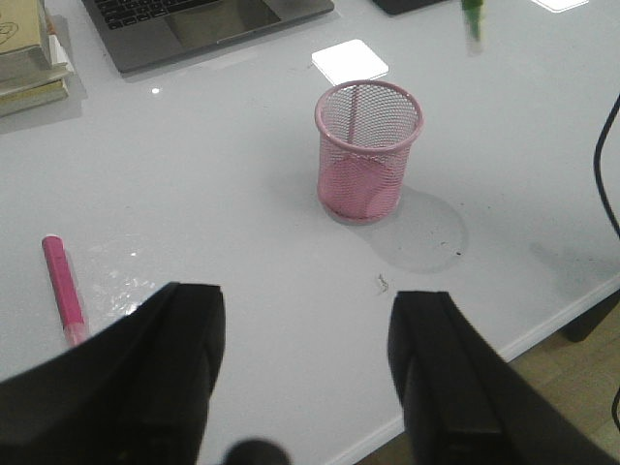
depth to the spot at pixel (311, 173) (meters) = 0.484
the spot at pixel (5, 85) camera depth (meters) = 0.521
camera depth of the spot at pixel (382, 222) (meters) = 0.447
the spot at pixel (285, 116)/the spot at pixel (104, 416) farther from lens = spot at pixel (285, 116)
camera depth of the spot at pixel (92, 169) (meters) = 0.488
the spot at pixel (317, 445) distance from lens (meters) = 0.332
